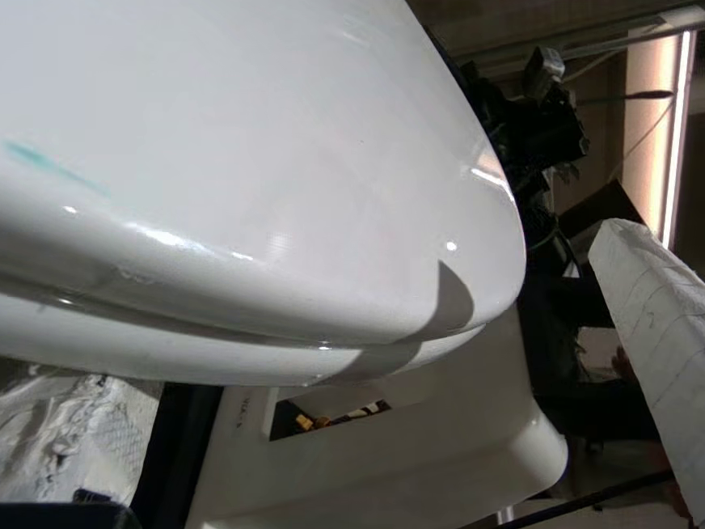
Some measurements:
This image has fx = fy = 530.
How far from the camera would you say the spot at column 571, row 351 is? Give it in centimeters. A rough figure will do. 31 cm
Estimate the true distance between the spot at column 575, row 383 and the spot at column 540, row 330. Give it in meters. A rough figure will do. 0.04 m
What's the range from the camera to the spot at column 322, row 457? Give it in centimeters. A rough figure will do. 34 cm
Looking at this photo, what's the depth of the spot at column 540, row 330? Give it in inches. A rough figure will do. 12 in
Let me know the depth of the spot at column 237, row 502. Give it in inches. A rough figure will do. 14 in
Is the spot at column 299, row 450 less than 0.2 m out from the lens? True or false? false
